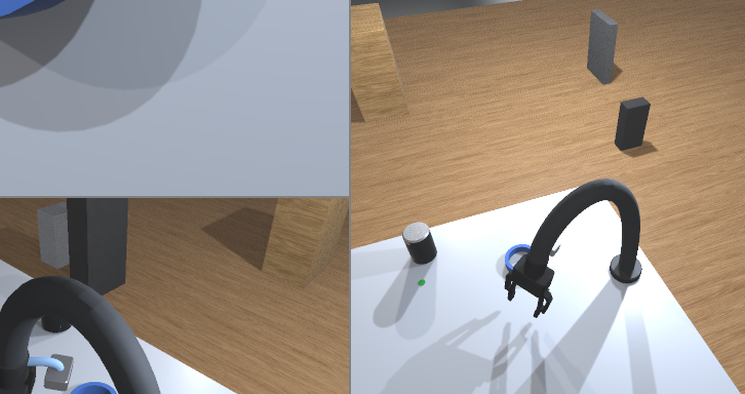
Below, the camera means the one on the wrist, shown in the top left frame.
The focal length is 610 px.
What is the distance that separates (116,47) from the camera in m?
0.192

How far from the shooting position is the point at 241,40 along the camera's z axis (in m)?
0.180

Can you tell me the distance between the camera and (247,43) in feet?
0.591

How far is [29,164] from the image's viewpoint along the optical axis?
0.209 meters

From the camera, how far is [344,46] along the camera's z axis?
0.172 m

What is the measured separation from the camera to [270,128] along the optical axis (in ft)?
0.603

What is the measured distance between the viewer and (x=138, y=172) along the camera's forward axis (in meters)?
0.199
